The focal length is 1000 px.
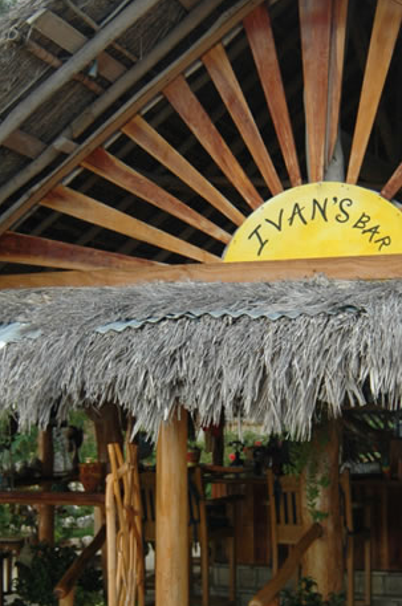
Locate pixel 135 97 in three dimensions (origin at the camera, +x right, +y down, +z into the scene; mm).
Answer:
(-342, -1089, 5553)

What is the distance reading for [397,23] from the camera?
505cm

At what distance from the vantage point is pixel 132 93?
18.5ft

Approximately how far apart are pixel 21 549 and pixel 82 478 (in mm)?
1259

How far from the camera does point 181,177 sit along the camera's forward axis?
537cm

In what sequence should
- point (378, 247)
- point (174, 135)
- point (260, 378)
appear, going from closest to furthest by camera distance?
point (260, 378), point (378, 247), point (174, 135)

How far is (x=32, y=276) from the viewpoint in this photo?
5768 millimetres

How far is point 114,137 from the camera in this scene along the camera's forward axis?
5.69 meters

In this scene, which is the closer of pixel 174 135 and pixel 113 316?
pixel 113 316

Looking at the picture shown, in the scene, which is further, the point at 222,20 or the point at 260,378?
the point at 222,20

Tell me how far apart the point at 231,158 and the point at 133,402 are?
67.3 inches

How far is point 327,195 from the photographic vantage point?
5095 millimetres

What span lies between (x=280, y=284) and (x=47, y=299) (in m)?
1.20

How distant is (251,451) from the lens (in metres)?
9.78

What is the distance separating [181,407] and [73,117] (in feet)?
7.04

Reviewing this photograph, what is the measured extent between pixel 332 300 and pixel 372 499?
3.68 metres

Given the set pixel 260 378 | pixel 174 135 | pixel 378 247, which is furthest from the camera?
pixel 174 135

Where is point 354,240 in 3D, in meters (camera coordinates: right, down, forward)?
(0.78, -0.31, 5.06)

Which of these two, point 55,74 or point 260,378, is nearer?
point 260,378

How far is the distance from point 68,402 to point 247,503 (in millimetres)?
3808

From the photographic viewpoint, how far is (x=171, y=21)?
5421mm

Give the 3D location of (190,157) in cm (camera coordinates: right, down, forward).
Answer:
(-7, -104, 741)

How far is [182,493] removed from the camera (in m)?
4.20
